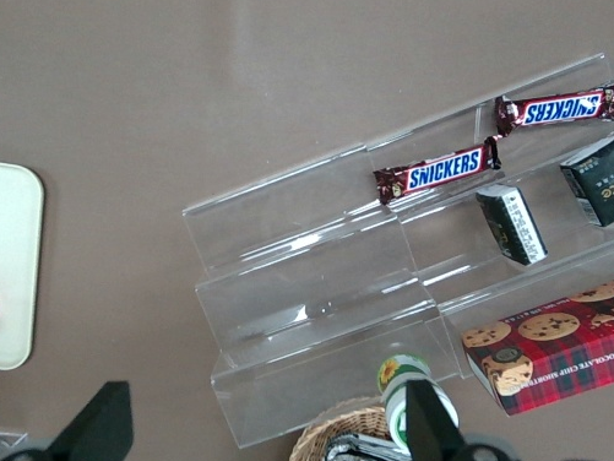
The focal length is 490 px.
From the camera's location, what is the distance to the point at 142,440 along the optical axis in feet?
2.079

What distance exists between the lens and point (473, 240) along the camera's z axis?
1.898 feet

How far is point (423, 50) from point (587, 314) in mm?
322

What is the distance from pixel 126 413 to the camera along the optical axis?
139 mm

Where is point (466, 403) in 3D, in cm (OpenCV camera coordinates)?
(19.7, 21.5, 61.2)

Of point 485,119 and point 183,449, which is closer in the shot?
point 485,119

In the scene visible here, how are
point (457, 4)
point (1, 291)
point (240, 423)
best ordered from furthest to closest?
point (1, 291) → point (457, 4) → point (240, 423)

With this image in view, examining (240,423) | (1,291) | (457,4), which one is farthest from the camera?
(1,291)

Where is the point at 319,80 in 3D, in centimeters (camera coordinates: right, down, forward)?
(1.4, -17.2, 55.2)

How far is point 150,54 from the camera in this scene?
0.548 metres

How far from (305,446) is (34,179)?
43.7 cm

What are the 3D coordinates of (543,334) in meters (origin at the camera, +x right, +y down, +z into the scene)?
(0.203, 0.089, 0.423)

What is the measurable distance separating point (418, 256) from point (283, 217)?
16.8 centimetres

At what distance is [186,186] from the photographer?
1.870ft

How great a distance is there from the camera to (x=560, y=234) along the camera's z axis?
56.9 cm

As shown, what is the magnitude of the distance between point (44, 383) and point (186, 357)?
0.178m

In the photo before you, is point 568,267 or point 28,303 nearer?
point 568,267

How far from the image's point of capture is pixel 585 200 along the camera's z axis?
48.3cm

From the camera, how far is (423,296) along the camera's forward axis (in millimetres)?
483

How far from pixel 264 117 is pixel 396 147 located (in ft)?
0.515

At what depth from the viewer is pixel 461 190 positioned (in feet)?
1.824

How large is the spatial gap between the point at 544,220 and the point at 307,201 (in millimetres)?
277

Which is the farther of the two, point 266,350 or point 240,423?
point 266,350
